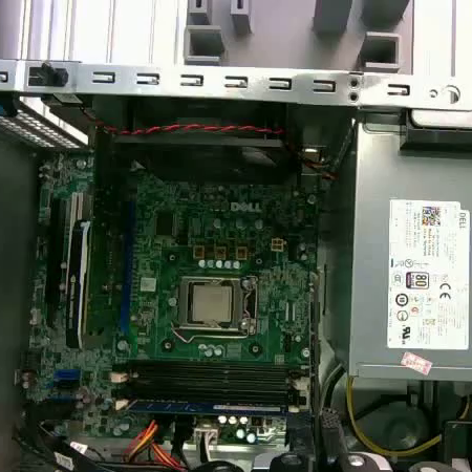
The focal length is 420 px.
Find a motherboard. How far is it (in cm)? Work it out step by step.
Pixel: (175, 304)
Edge pixels: (34, 289), (313, 319)
Size in the image = √((313 - 34)² + (319 - 289)²) = 281 px
Actual size ≈ 24.1 cm
Depth = focal length · actual size / size in the image = 420 · 24.1 / 281 = 36.0 cm
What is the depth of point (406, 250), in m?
0.22
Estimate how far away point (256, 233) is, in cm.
35.9
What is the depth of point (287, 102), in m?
0.21
